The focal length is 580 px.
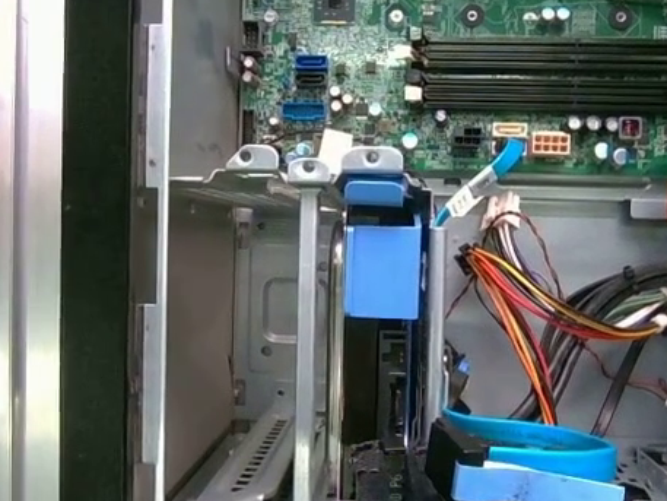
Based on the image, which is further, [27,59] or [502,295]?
[27,59]

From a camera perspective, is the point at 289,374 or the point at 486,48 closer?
the point at 486,48

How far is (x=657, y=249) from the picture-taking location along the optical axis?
29.8 cm

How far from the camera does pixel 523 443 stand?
203 mm

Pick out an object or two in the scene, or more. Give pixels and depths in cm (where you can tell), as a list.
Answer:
- disk [381, 338]: 16.7 cm
- flat blue cable [531, 459]
- motherboard [502, 29]: 29.3 cm

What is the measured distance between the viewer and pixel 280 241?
0.321 m

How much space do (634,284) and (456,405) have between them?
0.364ft

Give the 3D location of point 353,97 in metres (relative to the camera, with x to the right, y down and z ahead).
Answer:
(0.011, -0.080, 0.301)

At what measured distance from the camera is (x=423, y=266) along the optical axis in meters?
0.170

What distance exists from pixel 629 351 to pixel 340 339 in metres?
0.201

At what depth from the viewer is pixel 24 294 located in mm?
348

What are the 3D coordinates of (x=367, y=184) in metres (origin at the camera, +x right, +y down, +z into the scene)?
(0.009, -0.018, 0.157)

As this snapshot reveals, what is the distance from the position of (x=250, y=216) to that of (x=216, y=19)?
0.335ft

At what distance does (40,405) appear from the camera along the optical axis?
1.144 ft

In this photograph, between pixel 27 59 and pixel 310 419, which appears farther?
pixel 27 59

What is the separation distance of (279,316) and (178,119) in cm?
12.9

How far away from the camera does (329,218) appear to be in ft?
0.571

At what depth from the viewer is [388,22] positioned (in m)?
0.299
